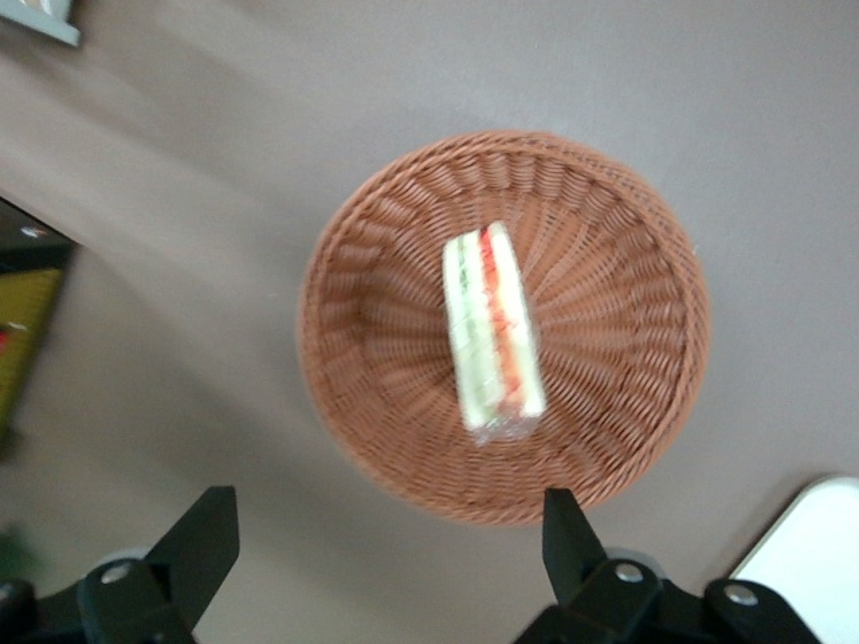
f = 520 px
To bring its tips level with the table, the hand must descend 275 millimetres.
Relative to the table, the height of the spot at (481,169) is 34 millimetres.
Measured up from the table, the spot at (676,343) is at 48 millimetres.
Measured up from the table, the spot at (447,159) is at 51 millimetres.
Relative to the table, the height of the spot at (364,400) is 26 millimetres.
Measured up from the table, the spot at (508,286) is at 75 millimetres.
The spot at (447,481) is 36 millimetres above the table.
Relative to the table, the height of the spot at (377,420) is 26 millimetres.
